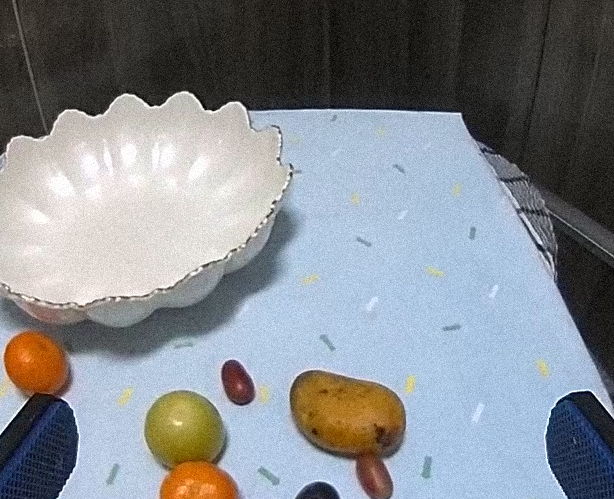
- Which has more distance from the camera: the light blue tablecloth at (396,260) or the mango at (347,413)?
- the light blue tablecloth
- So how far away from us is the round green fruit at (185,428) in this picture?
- 309 mm
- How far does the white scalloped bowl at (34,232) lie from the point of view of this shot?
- 480 mm
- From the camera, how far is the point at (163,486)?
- 290 mm
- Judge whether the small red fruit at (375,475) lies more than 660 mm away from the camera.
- no
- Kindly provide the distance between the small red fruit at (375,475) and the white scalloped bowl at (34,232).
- 363 mm
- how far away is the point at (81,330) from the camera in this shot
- 413 mm
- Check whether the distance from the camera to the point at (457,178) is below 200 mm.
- no
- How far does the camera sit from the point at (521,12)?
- 526 mm
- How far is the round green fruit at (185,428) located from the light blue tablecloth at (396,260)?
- 228 mm
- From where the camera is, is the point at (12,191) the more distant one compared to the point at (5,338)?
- yes
